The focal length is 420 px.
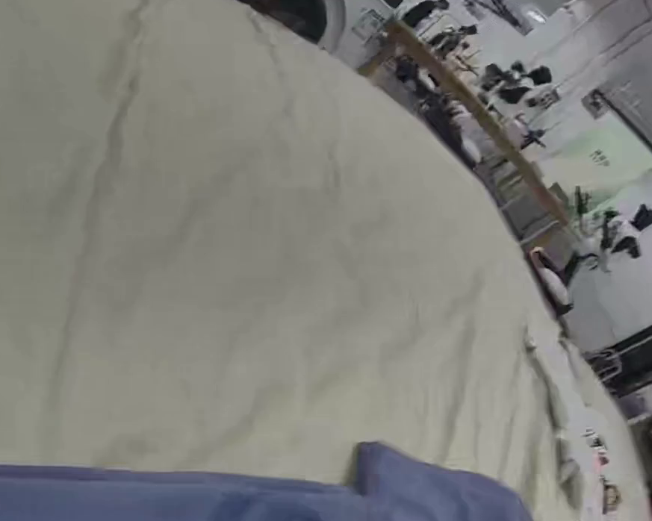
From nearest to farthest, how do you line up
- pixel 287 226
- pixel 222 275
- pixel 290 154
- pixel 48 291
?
pixel 48 291, pixel 222 275, pixel 287 226, pixel 290 154

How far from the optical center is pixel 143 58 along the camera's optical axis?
1.080 feet

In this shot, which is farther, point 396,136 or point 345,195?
point 396,136

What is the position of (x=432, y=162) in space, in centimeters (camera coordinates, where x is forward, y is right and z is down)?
(75.4, 19.0, -17.9)

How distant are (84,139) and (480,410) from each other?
0.376m

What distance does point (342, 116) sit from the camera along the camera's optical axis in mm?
556

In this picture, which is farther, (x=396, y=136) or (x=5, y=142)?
(x=396, y=136)

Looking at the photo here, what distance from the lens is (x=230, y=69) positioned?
0.425m

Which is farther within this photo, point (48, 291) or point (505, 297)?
point (505, 297)

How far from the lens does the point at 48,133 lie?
208 mm

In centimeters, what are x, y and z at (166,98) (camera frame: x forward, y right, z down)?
(30.6, -11.5, -13.1)

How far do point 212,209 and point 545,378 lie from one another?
50.9 centimetres

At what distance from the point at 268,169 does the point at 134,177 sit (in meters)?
0.125

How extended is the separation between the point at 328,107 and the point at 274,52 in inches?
4.86

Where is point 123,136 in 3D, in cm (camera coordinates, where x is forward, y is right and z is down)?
(24.7, -12.2, -8.5)

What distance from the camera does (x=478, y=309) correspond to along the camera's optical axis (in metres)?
0.479

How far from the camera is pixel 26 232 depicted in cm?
16.6

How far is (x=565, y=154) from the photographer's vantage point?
511.2 centimetres

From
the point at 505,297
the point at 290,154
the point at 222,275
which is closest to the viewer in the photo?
the point at 222,275

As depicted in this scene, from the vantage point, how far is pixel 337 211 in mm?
369

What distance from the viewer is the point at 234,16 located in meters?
0.593

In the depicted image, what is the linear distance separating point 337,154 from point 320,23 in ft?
3.847

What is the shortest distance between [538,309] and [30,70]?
0.763 metres
